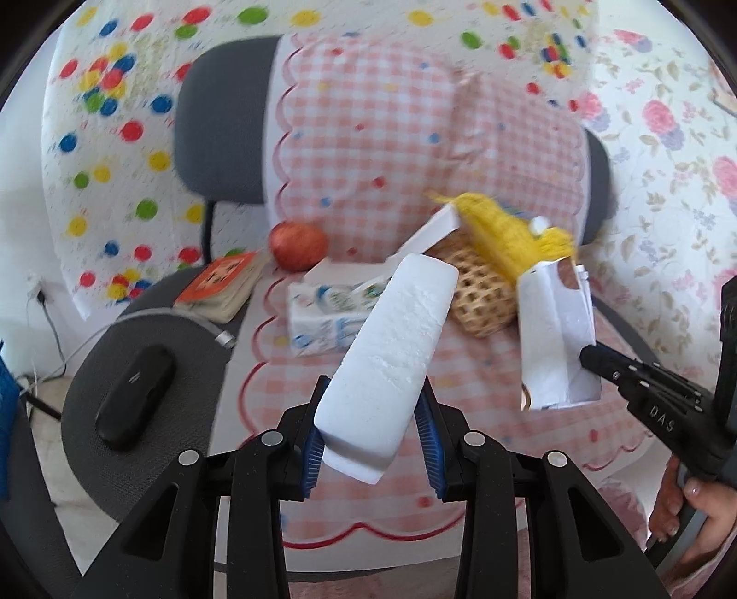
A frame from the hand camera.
Operator: Can you tell me which is farther away, the surface at (337, 475) or the surface at (460, 360)? Answer in a sentence.
Robot: It's the surface at (460, 360).
Operator: Looking at this photo, what's the depth of the surface at (337, 420)? Answer in a sentence.
Robot: The depth is 3.4 inches.
Operator: Find the depth of the surface at (578, 453). Answer in a sentence.
Robot: It's about 7.7 inches away.
Operator: Which is nearest the camera out of the surface at (469, 314) and the surface at (301, 444)? Tell me briefly.
Robot: The surface at (301, 444), I think.
Operator: The surface at (548, 129) — depth? Tell me briefly.
Robot: Maybe 14.0 inches.
